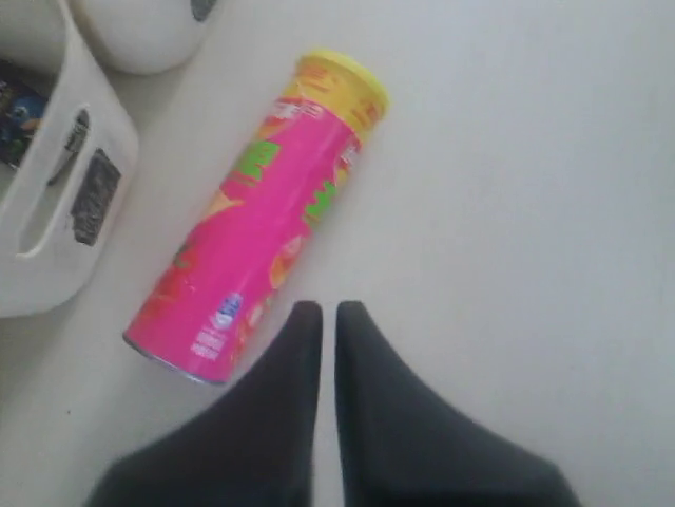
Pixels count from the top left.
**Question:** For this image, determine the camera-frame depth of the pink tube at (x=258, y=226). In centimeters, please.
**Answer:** The depth is 28.3 cm.

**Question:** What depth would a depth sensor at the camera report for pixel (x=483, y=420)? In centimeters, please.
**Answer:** Depth: 34.3 cm.

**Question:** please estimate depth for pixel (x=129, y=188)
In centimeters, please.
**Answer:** I'd estimate 35.7 cm.

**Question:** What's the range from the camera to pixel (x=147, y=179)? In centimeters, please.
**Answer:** Maybe 36.1 cm.

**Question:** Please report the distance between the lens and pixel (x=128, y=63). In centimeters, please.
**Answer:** 35.0 cm or so.

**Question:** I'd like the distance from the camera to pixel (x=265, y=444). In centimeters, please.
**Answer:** It's roughly 6.4 cm from the lens.

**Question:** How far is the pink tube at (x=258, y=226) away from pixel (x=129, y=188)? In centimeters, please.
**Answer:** My estimate is 12.6 cm.

